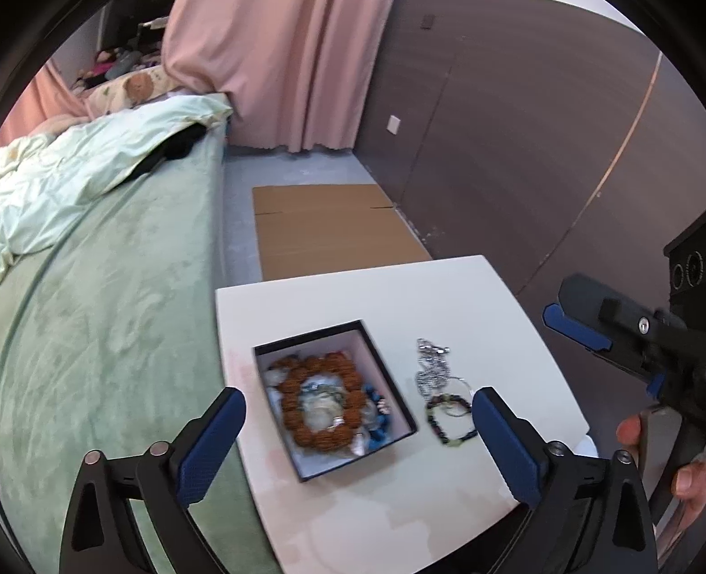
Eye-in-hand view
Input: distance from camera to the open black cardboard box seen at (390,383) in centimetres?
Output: 22.5 centimeters
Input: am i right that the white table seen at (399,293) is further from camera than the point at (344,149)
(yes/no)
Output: no
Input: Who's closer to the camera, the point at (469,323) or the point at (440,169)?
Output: the point at (469,323)
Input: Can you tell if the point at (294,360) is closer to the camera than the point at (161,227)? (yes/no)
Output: yes
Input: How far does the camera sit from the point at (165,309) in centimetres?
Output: 27.6 centimeters
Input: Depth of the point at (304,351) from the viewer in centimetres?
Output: 24.8 centimeters
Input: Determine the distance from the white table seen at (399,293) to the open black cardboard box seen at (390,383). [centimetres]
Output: 16.2 centimeters
